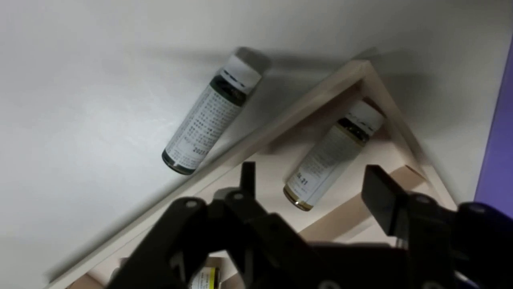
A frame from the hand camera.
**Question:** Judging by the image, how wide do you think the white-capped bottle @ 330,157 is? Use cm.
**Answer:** roughly 2.3 cm

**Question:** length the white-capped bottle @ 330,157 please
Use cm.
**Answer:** roughly 7.8 cm

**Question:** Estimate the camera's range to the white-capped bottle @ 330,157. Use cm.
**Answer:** roughly 18.3 cm

